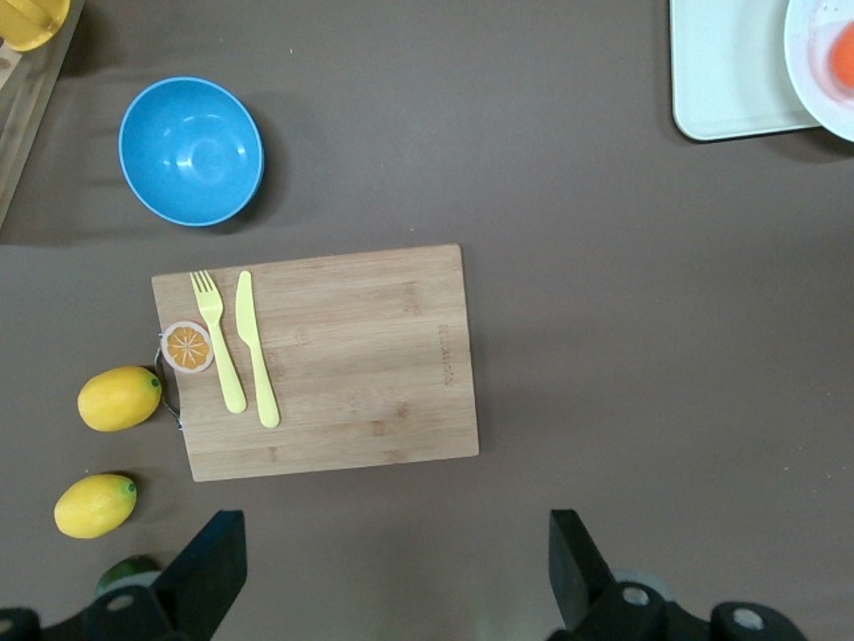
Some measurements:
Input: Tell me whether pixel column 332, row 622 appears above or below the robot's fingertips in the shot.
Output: In the shot, pixel column 332, row 622 is below the robot's fingertips.
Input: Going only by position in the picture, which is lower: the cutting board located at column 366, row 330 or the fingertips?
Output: In the picture, the fingertips appear lower than the cutting board located at column 366, row 330.
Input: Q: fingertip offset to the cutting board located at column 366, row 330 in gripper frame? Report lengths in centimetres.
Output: That's 6.0 centimetres to the left, 2.3 centimetres up and 39.6 centimetres forward.
